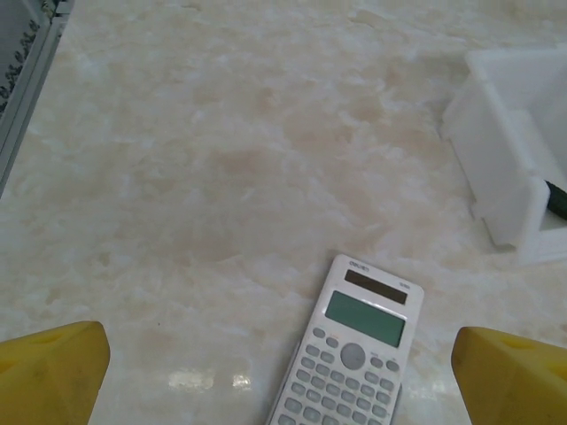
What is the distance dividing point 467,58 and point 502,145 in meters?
0.087

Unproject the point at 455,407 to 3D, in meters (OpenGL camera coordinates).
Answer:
(0.133, -0.144, -0.258)

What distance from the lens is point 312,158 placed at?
34.5cm

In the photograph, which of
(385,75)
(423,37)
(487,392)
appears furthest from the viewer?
(423,37)

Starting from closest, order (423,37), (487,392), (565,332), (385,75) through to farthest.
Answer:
(487,392) < (565,332) < (385,75) < (423,37)

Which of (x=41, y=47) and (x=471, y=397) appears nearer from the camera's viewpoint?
(x=471, y=397)

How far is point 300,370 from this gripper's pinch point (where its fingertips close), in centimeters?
17.8

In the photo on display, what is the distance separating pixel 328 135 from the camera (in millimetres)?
357

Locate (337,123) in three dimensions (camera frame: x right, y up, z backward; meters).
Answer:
(0.063, 0.096, -0.363)

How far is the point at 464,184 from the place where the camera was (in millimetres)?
336

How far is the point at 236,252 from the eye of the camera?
304mm

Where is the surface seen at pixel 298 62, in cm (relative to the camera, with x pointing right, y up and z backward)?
(2.3, 17.5, -39.8)

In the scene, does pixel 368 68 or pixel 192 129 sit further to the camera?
pixel 368 68

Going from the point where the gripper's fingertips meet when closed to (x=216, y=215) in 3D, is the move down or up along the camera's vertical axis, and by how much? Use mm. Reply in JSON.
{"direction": "up", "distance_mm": 34}

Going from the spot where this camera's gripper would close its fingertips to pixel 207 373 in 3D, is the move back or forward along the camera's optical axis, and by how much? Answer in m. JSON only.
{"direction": "forward", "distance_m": 0.171}

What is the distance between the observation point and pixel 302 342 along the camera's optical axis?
0.263 meters

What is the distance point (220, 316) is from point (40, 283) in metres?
0.155

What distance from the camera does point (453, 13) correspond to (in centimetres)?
43.7

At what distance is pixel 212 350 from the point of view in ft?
0.889

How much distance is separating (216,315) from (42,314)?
0.464 feet

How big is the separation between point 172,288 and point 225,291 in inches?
1.76

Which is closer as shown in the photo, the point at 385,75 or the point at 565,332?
the point at 565,332

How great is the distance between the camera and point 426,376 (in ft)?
0.873

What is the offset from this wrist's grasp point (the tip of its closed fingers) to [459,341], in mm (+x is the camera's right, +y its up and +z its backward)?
(48, 1, 2)

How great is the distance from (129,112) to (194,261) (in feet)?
0.593

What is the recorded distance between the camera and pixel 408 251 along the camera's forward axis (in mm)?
307
